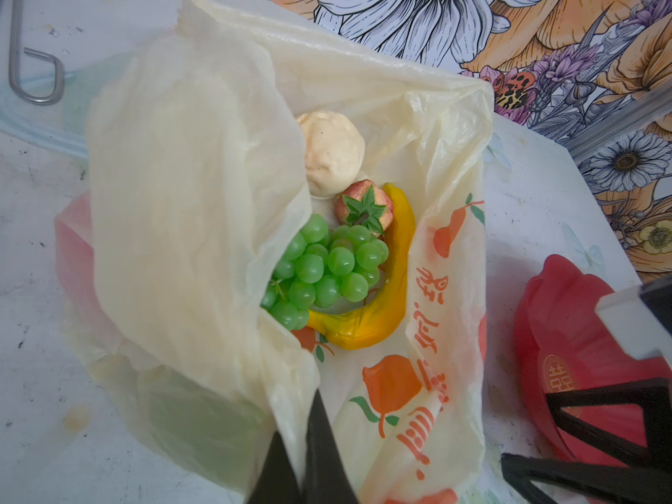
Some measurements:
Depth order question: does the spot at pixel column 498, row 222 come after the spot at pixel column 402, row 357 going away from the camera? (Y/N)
Y.
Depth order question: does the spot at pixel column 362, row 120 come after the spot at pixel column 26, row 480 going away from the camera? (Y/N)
Y.
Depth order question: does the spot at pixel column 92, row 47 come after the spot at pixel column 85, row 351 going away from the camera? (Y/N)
Y.
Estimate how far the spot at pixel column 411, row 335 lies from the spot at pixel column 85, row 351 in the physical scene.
Roughly 0.194 meters.
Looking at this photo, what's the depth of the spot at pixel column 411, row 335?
That's 0.191 meters.
